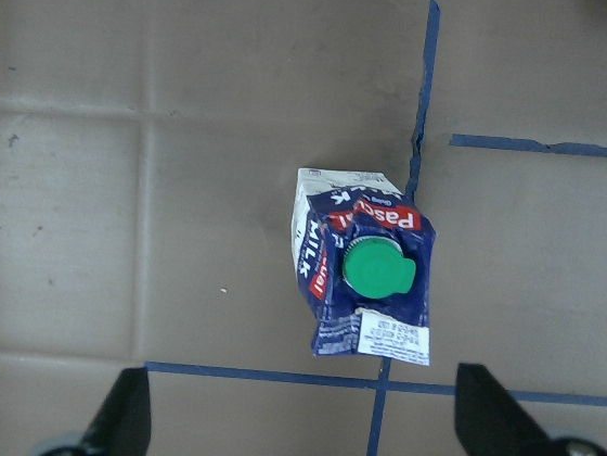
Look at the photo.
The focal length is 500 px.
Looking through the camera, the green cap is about 258 mm away.
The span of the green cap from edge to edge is 37 mm.
